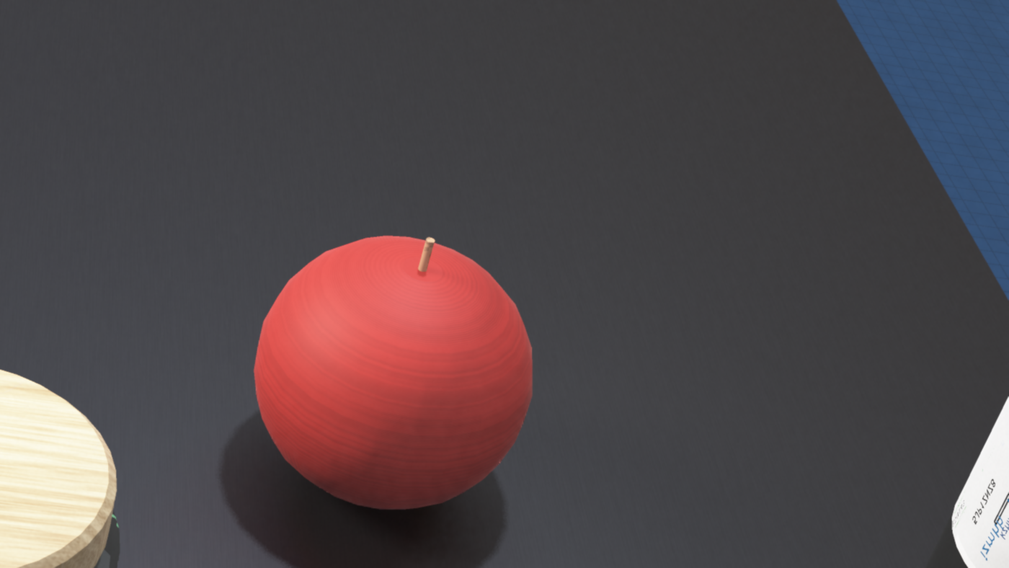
By how much does the camera's distance to the spot at (865, 477) exceed its distance to the spot at (362, 464)? Round it. around 11 cm
Which is nearer to us in this shot, the spot at (151, 416) or the spot at (835, 149)? the spot at (151, 416)
Work out how far the spot at (667, 89) is from the camera's viewpoint. Round it. around 87 cm
